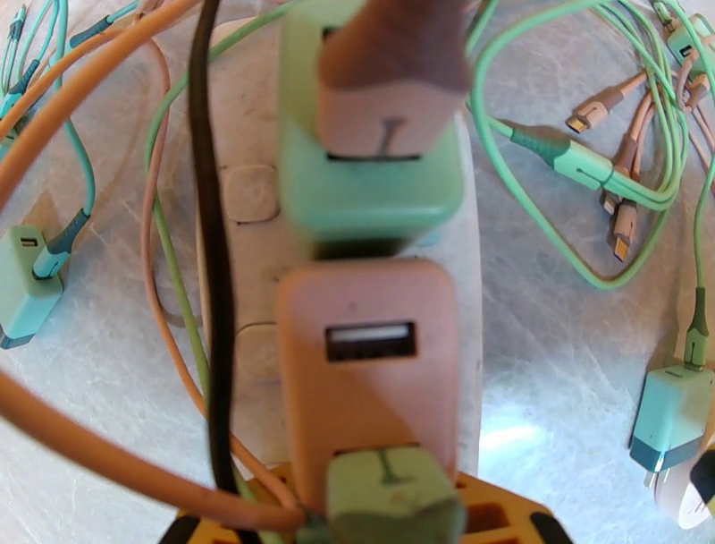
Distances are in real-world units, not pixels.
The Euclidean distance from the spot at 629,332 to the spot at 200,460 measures 19 centimeters.
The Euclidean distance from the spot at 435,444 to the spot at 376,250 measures 4 centimeters.
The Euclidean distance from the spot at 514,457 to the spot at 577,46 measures 18 centimeters.
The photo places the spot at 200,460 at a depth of 14 centimeters.
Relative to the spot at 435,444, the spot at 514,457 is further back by 7 centimeters.
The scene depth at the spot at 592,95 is 12 centimeters.
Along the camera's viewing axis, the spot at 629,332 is 13 centimeters out.
